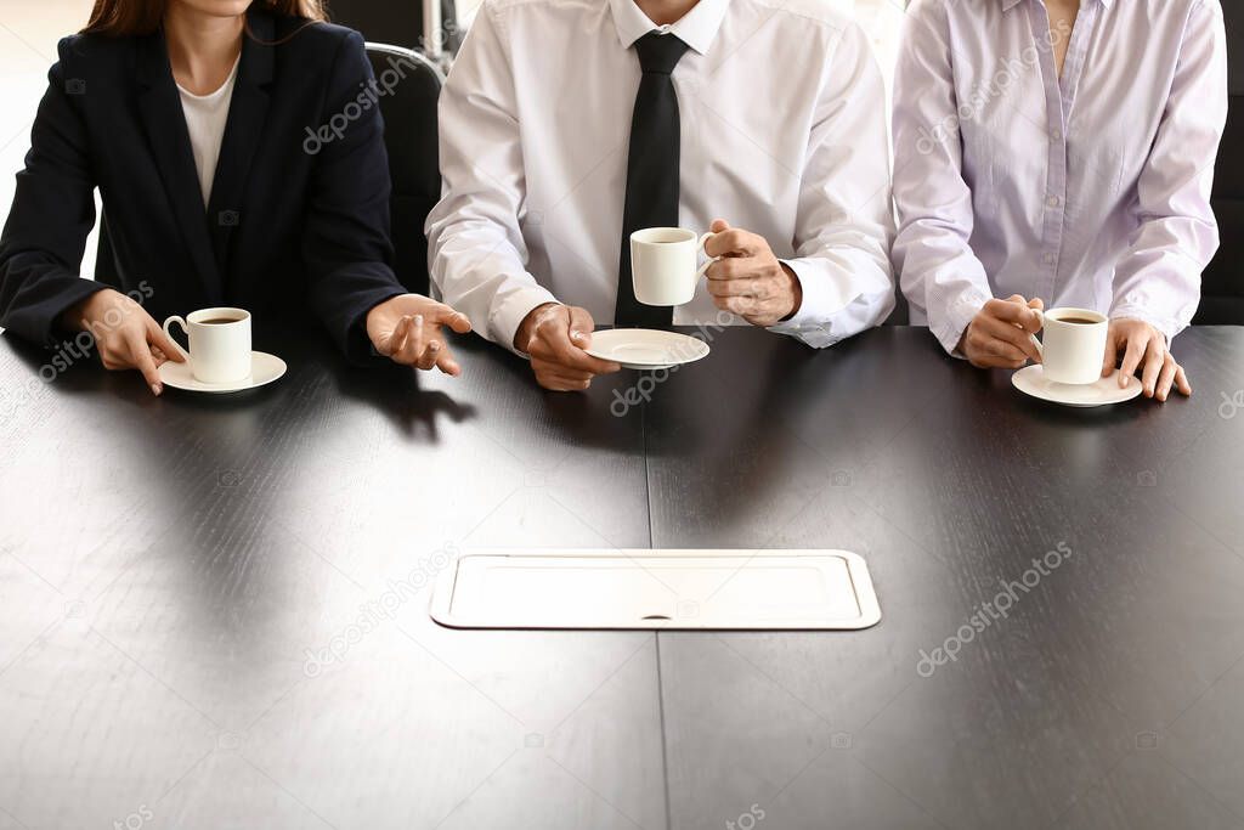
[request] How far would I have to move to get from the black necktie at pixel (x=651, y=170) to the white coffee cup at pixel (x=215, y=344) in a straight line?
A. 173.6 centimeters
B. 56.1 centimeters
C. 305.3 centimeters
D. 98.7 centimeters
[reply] B.
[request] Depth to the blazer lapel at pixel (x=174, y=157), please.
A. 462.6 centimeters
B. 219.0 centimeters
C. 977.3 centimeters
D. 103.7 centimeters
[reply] B.
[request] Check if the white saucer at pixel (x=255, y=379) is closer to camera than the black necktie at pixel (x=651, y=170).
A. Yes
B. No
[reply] A.
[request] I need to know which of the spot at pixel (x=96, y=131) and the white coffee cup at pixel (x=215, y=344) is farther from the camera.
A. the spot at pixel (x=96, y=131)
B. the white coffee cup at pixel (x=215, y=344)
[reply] A.
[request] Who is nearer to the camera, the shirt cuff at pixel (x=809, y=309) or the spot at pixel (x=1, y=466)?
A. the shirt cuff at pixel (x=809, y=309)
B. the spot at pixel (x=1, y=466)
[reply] B.
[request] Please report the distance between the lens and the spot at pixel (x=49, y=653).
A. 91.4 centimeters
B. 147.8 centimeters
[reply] B.
